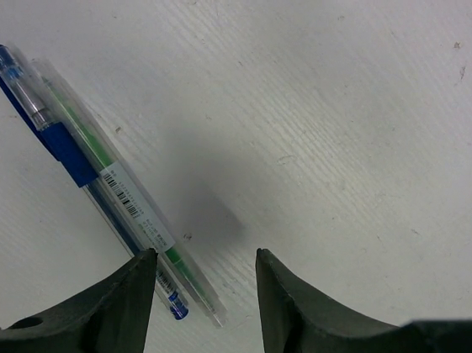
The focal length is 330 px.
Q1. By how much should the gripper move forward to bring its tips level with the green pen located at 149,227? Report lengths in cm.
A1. 2.0

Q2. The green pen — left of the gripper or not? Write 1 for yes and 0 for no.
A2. 1

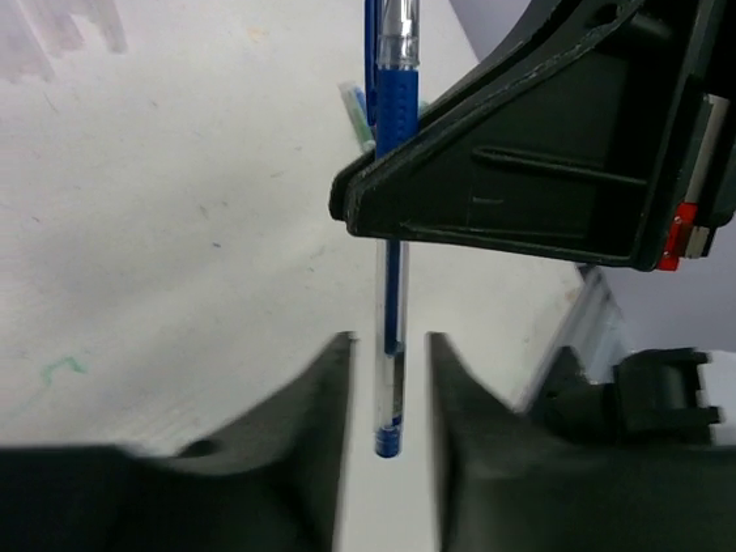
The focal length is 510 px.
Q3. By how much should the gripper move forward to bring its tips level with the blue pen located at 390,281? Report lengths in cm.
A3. 0.7

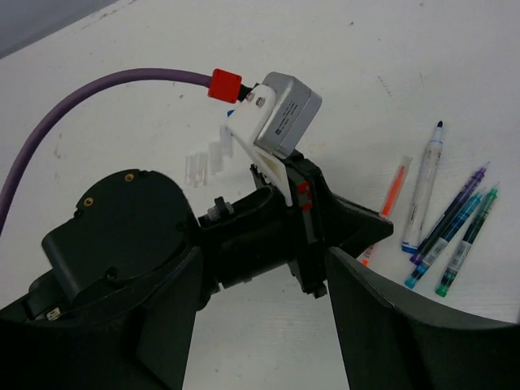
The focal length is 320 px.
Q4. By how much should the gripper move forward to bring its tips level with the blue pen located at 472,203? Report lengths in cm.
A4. 11.2

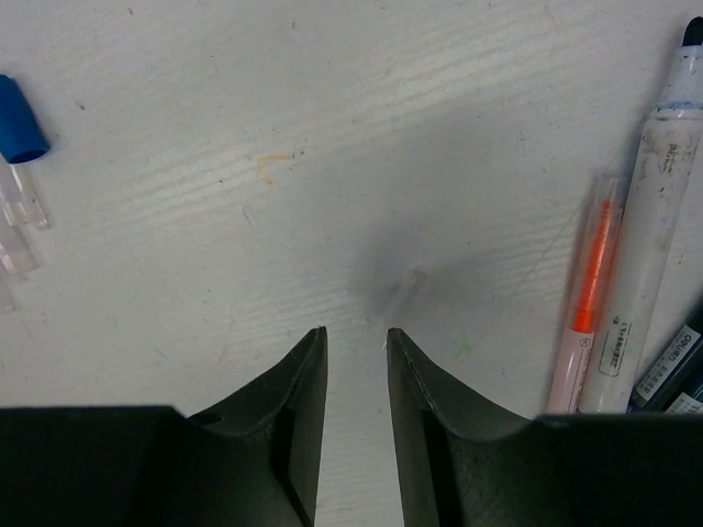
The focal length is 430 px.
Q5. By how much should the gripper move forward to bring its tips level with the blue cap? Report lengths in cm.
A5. 6.3

